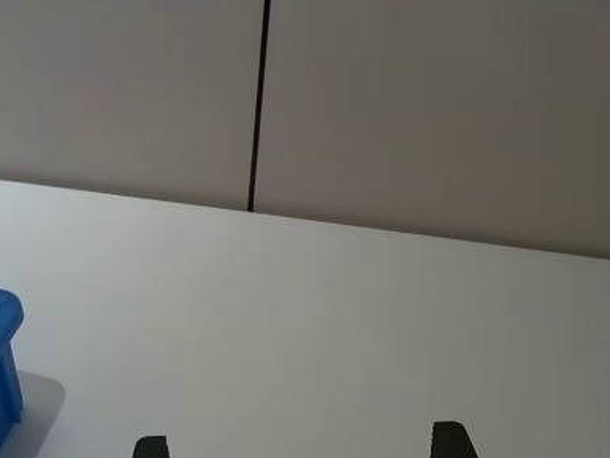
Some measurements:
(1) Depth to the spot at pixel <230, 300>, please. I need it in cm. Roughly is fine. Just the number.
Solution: 42
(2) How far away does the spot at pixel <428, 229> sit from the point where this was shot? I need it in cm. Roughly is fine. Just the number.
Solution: 52
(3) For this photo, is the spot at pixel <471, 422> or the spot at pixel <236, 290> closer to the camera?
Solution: spot at pixel <471, 422>
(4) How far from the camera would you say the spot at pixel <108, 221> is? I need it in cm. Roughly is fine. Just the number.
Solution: 47
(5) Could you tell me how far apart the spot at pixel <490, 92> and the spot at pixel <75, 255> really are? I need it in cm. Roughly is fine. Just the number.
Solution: 31
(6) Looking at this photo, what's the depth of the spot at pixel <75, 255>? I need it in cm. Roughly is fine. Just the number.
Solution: 44
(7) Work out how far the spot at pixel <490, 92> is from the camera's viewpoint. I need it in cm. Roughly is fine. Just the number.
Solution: 45
